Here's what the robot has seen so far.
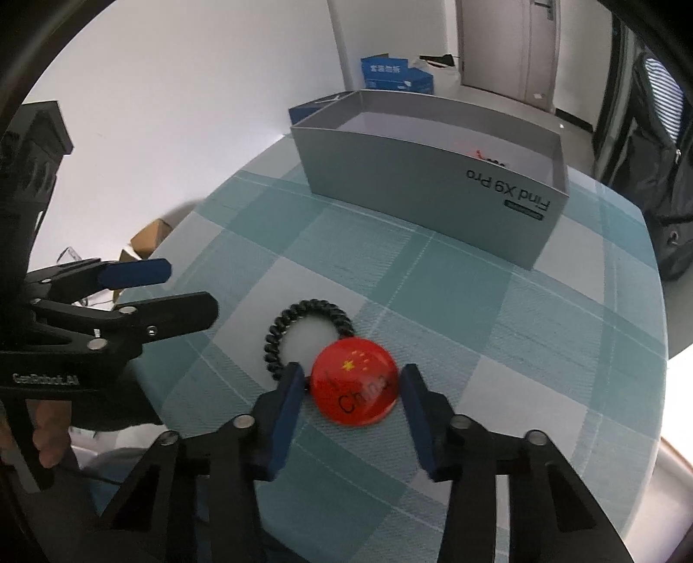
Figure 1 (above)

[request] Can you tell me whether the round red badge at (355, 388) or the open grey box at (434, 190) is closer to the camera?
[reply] the round red badge
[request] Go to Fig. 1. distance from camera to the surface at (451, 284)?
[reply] around 0.147 m
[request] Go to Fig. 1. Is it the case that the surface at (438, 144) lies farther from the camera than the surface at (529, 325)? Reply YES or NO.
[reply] YES
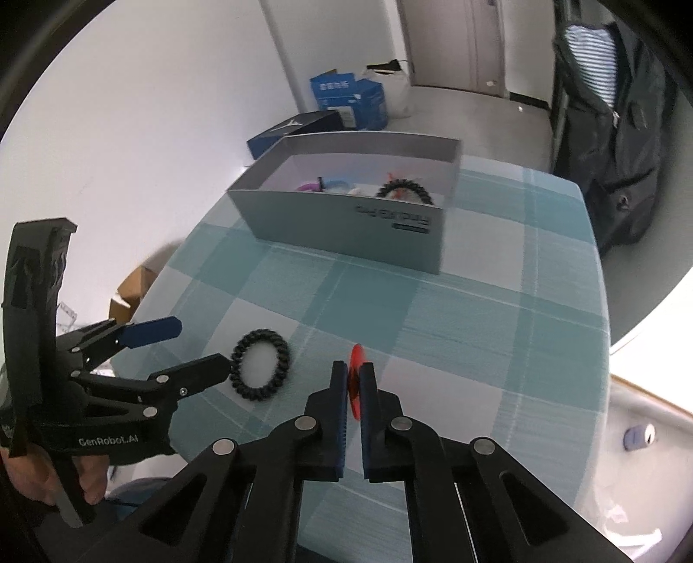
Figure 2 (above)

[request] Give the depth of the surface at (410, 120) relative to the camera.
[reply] around 1.281 m
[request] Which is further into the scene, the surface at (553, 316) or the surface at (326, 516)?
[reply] the surface at (553, 316)
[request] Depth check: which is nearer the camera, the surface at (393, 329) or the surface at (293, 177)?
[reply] the surface at (393, 329)
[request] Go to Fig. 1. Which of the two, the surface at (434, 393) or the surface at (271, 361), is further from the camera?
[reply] the surface at (271, 361)
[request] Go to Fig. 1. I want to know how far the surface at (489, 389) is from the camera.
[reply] around 0.114 m
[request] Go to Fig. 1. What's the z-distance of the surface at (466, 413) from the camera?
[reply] around 0.110 m
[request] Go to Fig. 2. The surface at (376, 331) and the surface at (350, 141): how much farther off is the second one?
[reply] around 0.044 m
